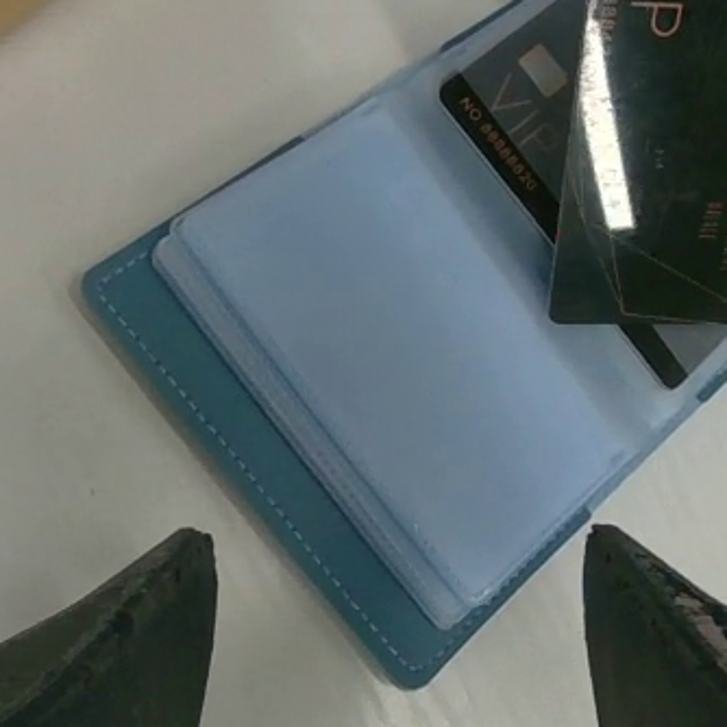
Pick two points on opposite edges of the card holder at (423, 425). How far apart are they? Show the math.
Physical size ≈ 9.9 cm
Opposite edges: (326, 124), (620, 480)
Apparent size = sqrt((620 - 326)^2 + (480 - 124)^2) = 462 px
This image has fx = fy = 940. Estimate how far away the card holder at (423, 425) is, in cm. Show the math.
Distance from the camera = focal length * physical size / apparent size = 940 * 9.9 / 462 = 20.1 cm
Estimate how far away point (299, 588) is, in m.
0.19
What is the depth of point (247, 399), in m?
0.18
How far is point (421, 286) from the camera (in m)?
0.20
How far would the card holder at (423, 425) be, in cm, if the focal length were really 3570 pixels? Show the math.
Distance from the camera = focal length * physical size / apparent size = 3570 * 9.9 / 462 = 76.5 cm
